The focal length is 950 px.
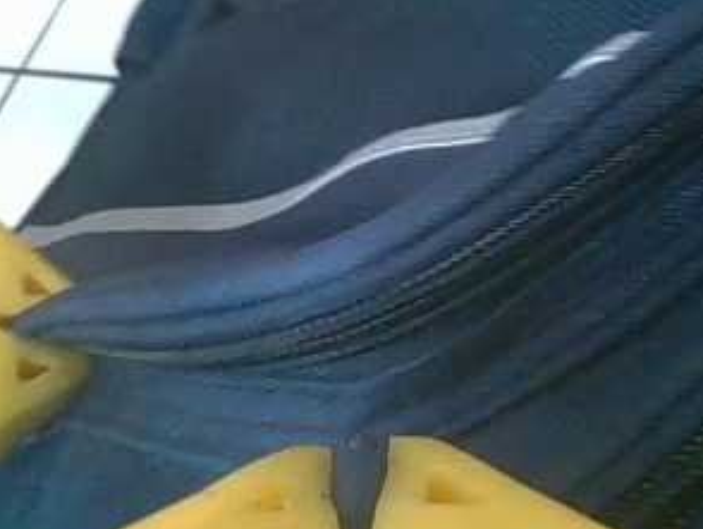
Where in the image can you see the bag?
(529, 221)

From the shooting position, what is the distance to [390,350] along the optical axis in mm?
131

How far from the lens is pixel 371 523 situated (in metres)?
0.08

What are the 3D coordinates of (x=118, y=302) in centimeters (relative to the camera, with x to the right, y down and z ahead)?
(-3.8, 0.6, 15.7)

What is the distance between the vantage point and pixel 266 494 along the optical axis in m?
0.08

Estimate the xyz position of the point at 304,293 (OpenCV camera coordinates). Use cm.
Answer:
(-0.6, 0.4, 13.1)

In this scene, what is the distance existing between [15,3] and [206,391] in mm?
455

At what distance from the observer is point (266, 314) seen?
0.444 ft

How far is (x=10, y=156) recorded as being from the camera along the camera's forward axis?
46.8 centimetres

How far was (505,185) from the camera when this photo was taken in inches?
4.87

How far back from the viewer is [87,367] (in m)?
0.17

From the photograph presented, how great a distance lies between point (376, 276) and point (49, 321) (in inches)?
2.74

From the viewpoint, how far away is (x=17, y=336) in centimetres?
16.7
